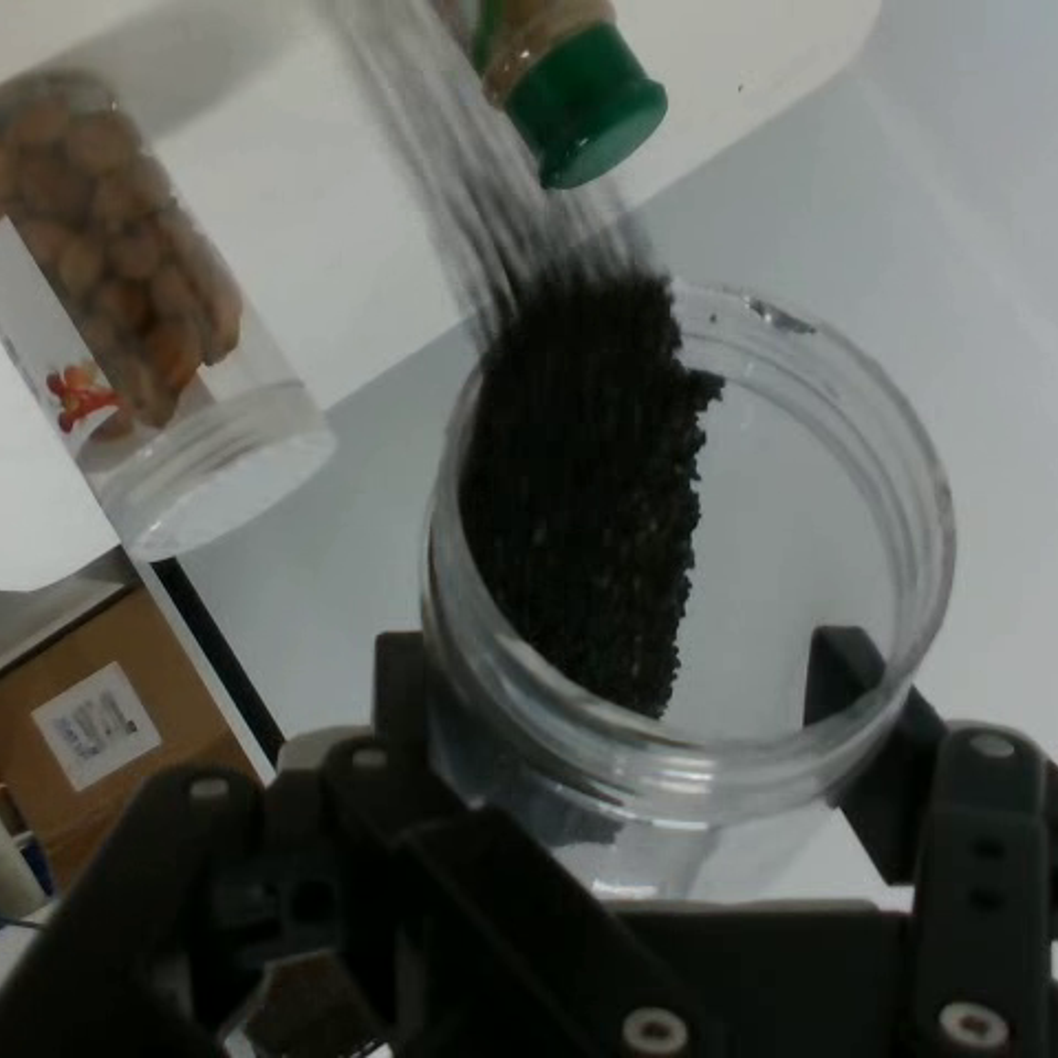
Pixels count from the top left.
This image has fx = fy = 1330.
Which has the narrower real-world width, the round jar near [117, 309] or the green cap near [587, 104]?
the green cap
Compared with the green cap near [587, 104], is the round jar further right or left in the photo?
left
Does the green cap near [587, 104] need to move down or up in the image so that it reaches the round jar?
down
